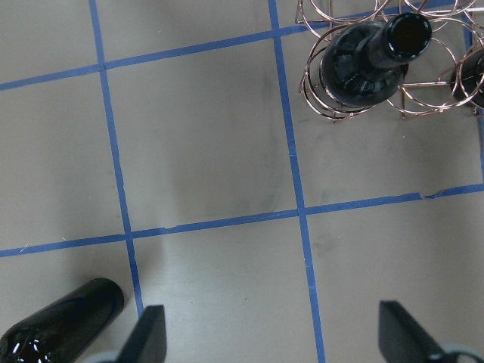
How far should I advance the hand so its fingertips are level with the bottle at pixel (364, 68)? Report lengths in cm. 12.0cm
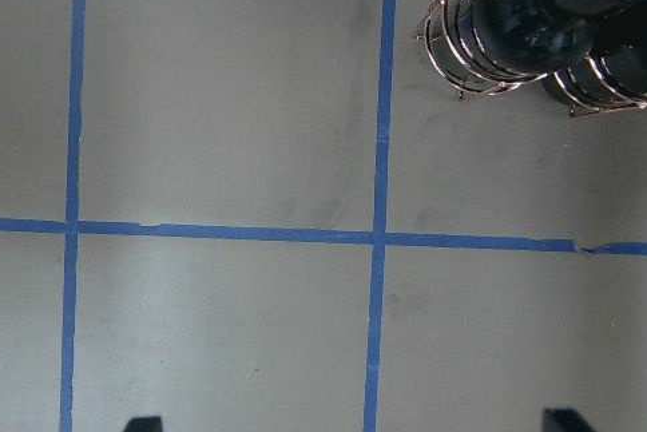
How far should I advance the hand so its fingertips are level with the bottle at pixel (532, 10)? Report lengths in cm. 15.5cm
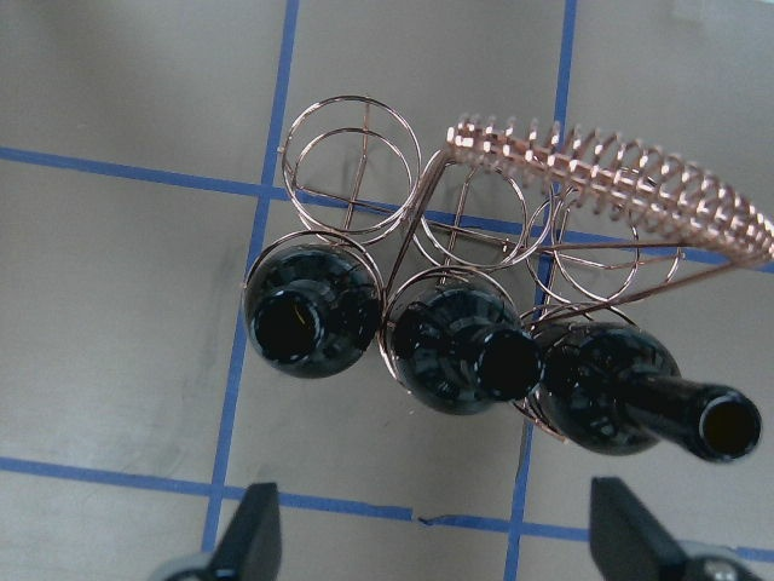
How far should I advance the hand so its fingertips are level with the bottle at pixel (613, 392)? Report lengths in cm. 11.6cm
